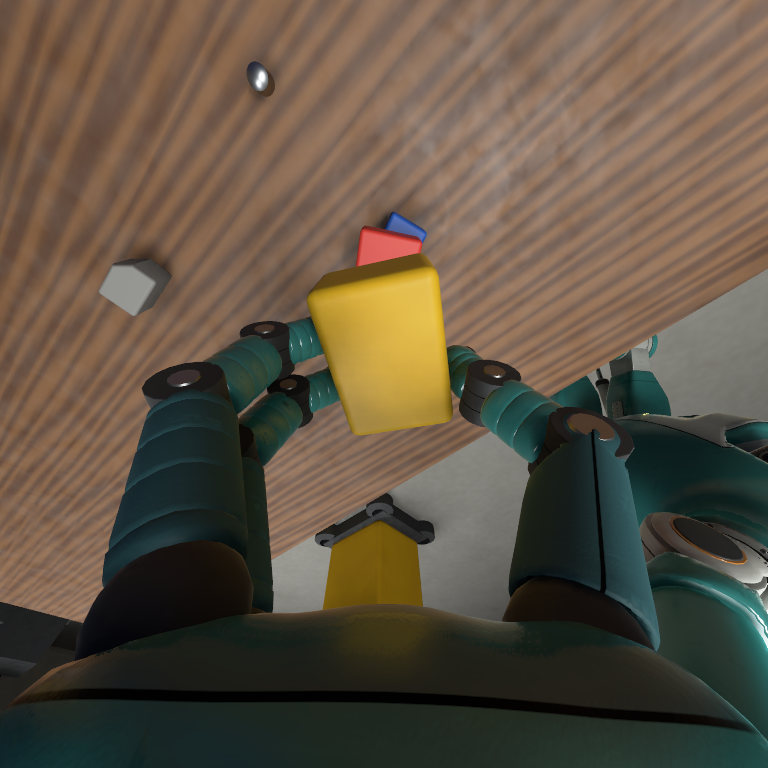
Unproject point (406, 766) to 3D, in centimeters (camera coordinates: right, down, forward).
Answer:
(0.2, 2.7, 2.1)

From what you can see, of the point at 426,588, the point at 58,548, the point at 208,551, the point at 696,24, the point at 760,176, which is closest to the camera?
the point at 208,551

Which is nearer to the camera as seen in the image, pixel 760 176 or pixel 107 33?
pixel 107 33

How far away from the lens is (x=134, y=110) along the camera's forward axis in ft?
0.90

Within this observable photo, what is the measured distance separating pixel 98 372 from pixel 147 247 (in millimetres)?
223

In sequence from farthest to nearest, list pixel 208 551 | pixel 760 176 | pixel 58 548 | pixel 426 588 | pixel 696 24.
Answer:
pixel 426 588 → pixel 58 548 → pixel 760 176 → pixel 696 24 → pixel 208 551

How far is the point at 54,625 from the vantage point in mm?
2088

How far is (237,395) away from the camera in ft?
0.26

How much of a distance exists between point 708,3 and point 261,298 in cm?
48.0

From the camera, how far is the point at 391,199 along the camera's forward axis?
1.022 ft

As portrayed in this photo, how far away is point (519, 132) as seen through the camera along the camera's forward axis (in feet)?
0.92

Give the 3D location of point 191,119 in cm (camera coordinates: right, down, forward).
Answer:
(-18.1, -24.9, 27.7)

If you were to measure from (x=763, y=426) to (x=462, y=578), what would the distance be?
2677 mm

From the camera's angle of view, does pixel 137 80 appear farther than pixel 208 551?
Yes

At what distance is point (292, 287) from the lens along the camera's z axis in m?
0.36

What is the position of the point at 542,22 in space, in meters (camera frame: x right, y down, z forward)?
(0.131, -0.299, 0.243)

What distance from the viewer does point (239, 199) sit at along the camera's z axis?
31.2cm

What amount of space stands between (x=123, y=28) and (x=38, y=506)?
32.68 inches

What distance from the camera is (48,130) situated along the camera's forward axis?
0.28 metres

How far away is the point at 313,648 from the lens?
0.096 feet

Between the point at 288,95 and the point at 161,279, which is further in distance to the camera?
the point at 161,279

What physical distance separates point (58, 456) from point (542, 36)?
2.887 ft

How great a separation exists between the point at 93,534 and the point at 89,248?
2.229ft
